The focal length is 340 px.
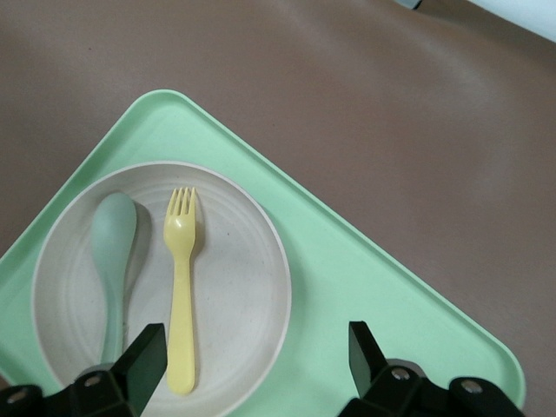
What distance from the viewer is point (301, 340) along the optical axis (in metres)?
0.260

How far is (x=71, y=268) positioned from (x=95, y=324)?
0.047m

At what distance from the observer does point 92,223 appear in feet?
0.814

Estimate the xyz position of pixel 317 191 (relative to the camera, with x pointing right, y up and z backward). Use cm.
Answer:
(3.1, 1.5, -27.7)

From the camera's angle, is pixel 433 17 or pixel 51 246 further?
pixel 433 17

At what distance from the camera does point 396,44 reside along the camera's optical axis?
288 millimetres

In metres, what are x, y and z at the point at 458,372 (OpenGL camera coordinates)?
(0.133, -0.121, -0.249)

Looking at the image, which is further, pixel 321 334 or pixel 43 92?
pixel 43 92

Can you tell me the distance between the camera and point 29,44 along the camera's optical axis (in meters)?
0.316

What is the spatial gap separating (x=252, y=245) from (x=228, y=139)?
91 mm

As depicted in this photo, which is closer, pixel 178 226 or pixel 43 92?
pixel 178 226

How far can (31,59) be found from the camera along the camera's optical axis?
0.313m

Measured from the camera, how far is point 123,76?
304mm

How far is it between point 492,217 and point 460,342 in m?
0.100

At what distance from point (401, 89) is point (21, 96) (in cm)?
34.4

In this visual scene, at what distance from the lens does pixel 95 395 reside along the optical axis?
0.099 meters

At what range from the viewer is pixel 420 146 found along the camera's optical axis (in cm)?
27.6

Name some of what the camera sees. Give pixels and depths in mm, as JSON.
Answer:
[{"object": "spoon", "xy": [112, 261], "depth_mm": 245}, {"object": "fork", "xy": [182, 286], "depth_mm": 259}, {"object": "plate", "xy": [248, 286], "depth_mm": 266}]
